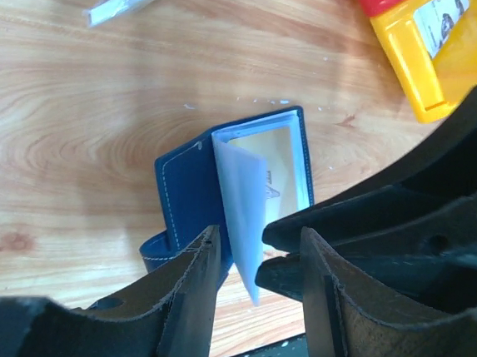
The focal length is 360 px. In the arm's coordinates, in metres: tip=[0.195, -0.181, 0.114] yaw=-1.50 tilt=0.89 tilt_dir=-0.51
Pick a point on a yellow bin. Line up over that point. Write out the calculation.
Yellow bin: at (473, 61)
Where the gripper would land: (185, 199)
Error right in the image ≈ 0.288 m
Error up in the image ≈ 0.107 m
Image right, in the arm's axes = (cos(yaw), sin(yaw)) = (cos(-1.50), sin(-1.50)) = (0.071, -0.997)
Image up, in the arm's axes = (-sin(yaw), cos(yaw)) = (0.997, 0.071)
Move = error right · image right + error up · image up = 0.288 · (0.071, -0.997) + 0.107 · (0.997, 0.071) = (0.127, -0.280) m
New position = tip + move = (0.195, -0.181) + (0.127, -0.280) = (0.322, -0.461) m
Length of the move = √(0.127² + (-0.280)²) = 0.307 m
Lined up before the move (within 0.02 m)? 0.307 ≥ 0.02, so no
